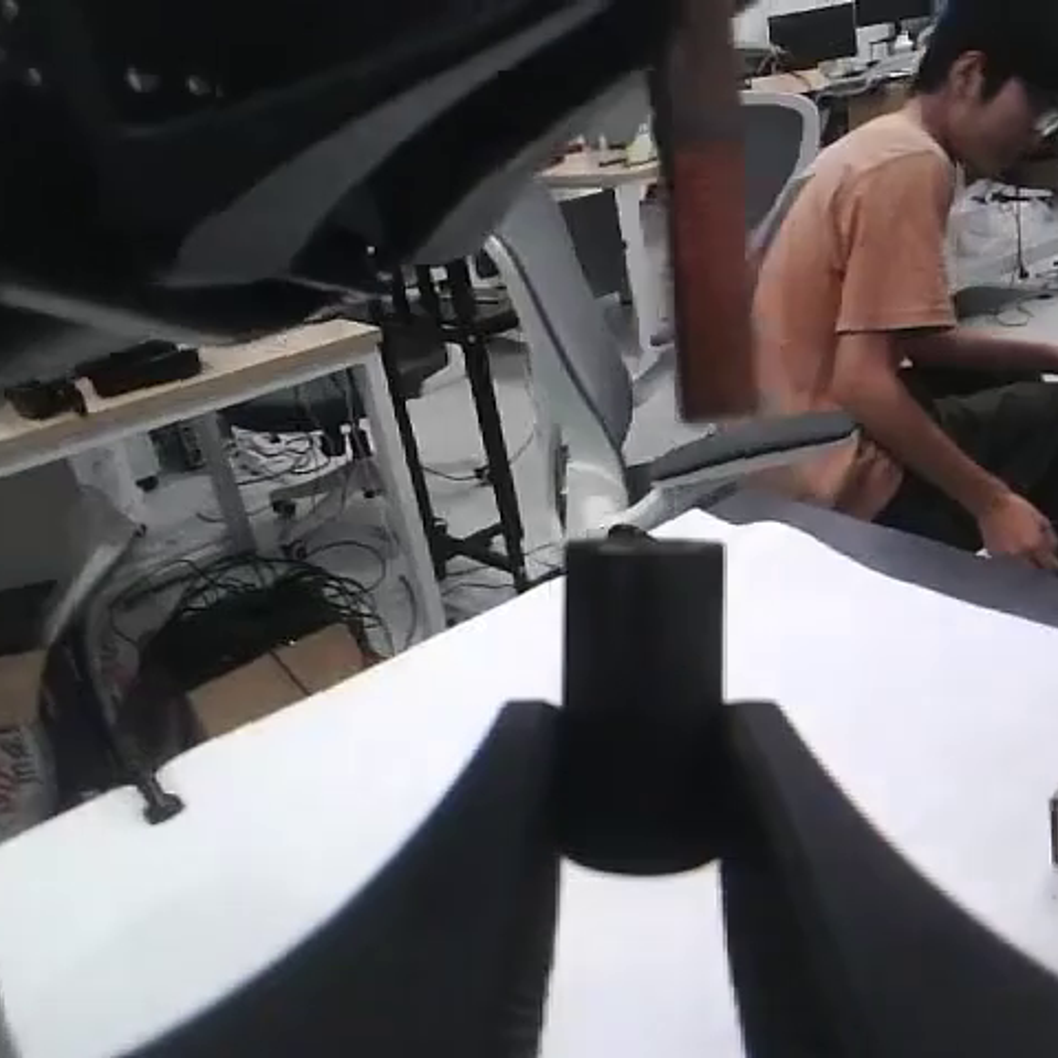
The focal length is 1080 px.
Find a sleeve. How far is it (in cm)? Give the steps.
Location: (891, 214)
Opposite edges: (892, 162), (897, 330)
Apparent size = √((897 − 892)² + (330 − 162)²) = 168 px
Real size ≈ 22.8 cm
Depth = focal length × real size / apparent size = 1080 × 22.8 / 168 = 146.6 cm
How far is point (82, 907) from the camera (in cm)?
60.0
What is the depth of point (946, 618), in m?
0.74
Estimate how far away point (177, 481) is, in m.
3.68
